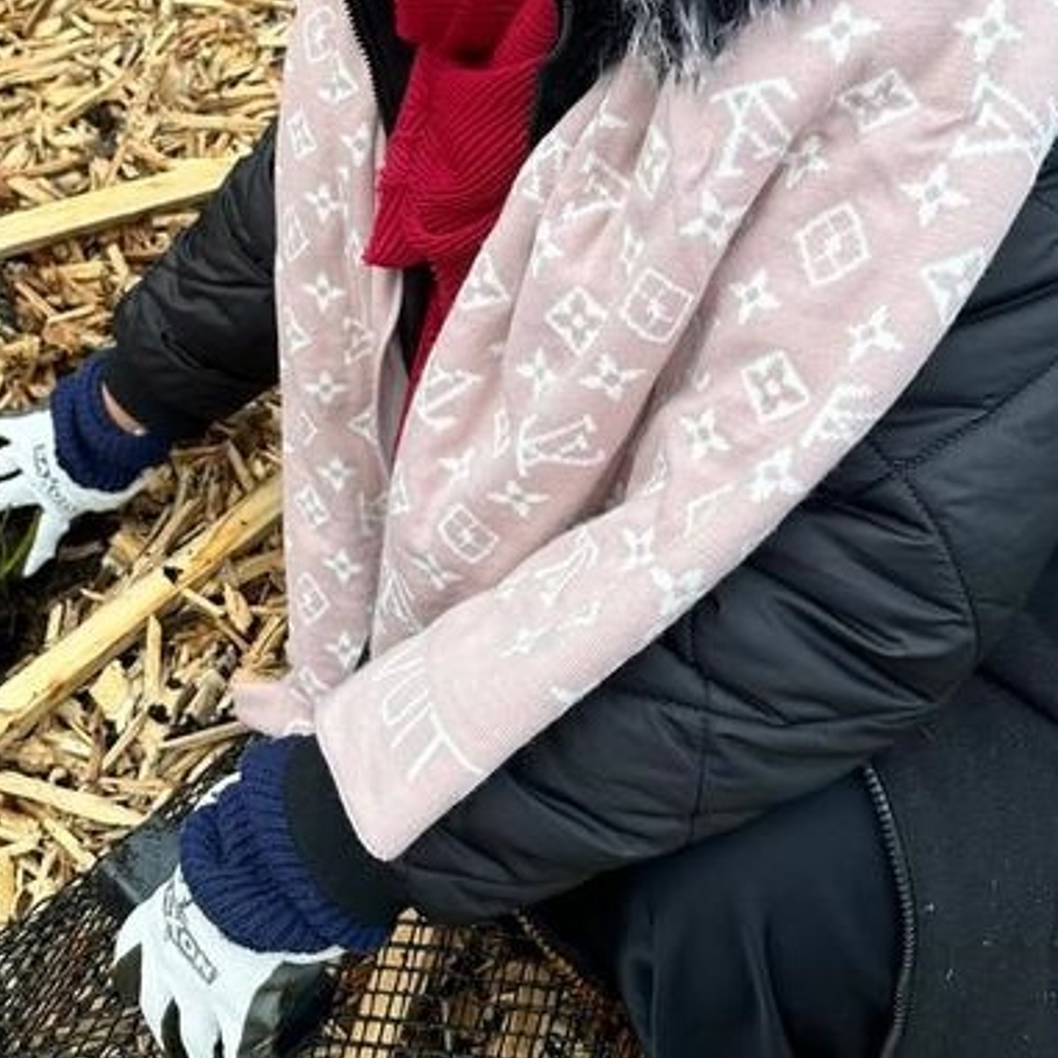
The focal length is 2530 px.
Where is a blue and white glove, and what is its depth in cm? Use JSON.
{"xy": [237, 937], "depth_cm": 138.6}
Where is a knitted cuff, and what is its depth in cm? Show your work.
Pixel: (265, 867)
Opposite edges: (220, 792), (312, 951)
Size in the image = √((312 − 220)² + (951 − 792)²) = 184 px
Real size ≈ 10.0 cm
Depth = focal length × real size / size in the image = 2530 × 10.0 / 184 = 137.5 cm
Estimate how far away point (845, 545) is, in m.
1.20
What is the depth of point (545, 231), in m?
1.22
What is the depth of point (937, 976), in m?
1.25
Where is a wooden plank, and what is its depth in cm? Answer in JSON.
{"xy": [45, 678], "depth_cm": 169.1}
